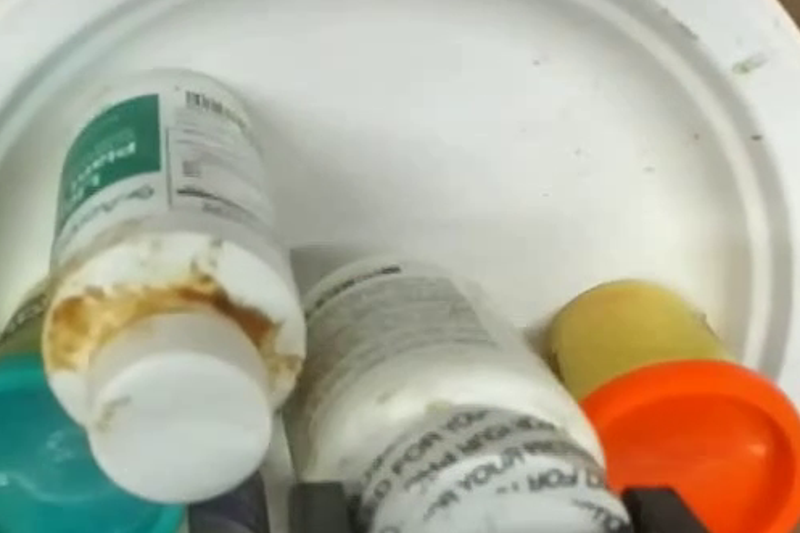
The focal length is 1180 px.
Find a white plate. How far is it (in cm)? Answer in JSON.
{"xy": [494, 84], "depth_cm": 24.2}
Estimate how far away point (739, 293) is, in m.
0.264
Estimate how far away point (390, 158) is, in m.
0.250
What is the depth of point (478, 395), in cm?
16.7
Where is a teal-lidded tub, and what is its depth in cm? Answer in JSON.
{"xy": [49, 477], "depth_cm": 22.6}
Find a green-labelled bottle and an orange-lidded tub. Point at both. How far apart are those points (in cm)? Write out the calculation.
Green-labelled bottle: pixel (174, 280), depth ≈ 17.7 cm
Orange-lidded tub: pixel (694, 442), depth ≈ 23.2 cm
Gap in the image plane ≈ 10.1 cm
Depth gap = 23.2 - 17.7 = 5.5 cm
Distance = √(gap in the image plane² + depth gap²) = √(10.1² + 5.5²) = 11.5 cm
